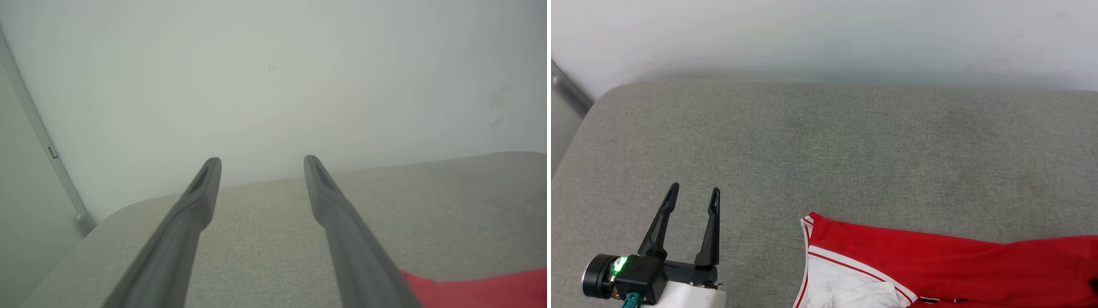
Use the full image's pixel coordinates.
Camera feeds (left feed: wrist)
(1) In terms of distance to the camera, which is greater: point (345, 112) or the garment located at (478, 291)? Answer in a sentence.
Solution: Ranking point (345, 112) and the garment located at (478, 291) by depth, the farther comes out as point (345, 112).
(2) Could you estimate how far point (122, 86) is from the camera? Round it. Answer in a sentence.
Solution: In camera coordinates, point (122, 86) has a depth of 56 centimetres.
(3) Quick one: depth of point (315, 29)? Round it. Answer in a sentence.
Solution: Point (315, 29) lies at roughly 55 centimetres from the camera.
